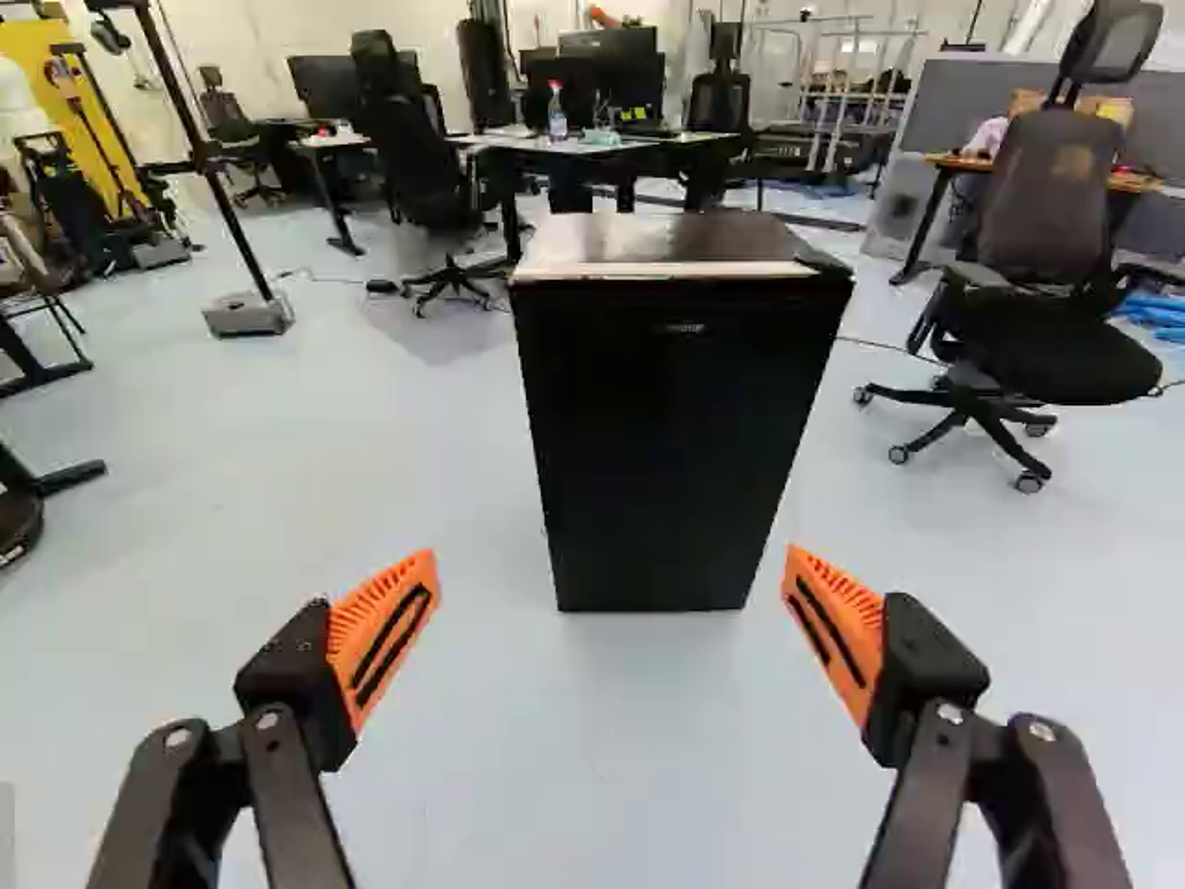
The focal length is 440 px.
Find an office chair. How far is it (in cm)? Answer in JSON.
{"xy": [1039, 336], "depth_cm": 127.8}
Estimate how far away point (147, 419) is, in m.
1.796
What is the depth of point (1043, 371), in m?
1.177
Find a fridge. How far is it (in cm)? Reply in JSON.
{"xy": [678, 456], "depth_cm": 78.2}
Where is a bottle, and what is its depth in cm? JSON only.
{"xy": [558, 110], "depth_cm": 211.3}
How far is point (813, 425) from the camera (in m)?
1.716
